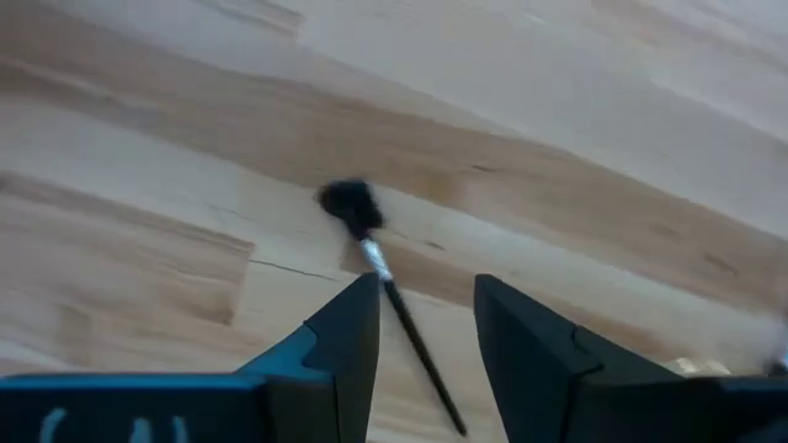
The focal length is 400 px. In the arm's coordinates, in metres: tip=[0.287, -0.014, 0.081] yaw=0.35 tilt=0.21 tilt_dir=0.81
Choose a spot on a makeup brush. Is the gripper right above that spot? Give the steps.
Makeup brush: at (346, 197)
Going straight down, the gripper lands at: (387, 222)
Error right in the picture ≈ -0.018 m
Error up in the picture ≈ 0.012 m
Picture right, in the arm's axes = (cos(yaw), sin(yaw)) = (cos(0.35), sin(0.35)) = (0.939, 0.343)
Picture up, in the arm's axes = (-sin(yaw), cos(yaw)) = (-0.343, 0.939)
Move = error right × picture right + error up × picture up = -0.018 × (0.939, 0.343) + 0.012 × (-0.343, 0.939) = (-0.021, 0.005) m
Target = tip + move = (0.287, -0.014) + (-0.021, 0.005) = (0.266, -0.009) m
Length of the move = √((-0.021)² + 0.005²) = 0.022 m
Lined up (within 0.02 m)? 0.022 ≥ 0.02, so no
